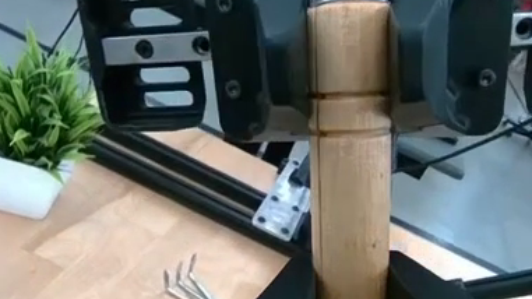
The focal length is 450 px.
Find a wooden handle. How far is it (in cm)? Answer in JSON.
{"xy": [348, 23], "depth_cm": 8.3}
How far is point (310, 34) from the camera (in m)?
0.09
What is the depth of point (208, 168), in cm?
58.5
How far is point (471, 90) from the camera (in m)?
0.13
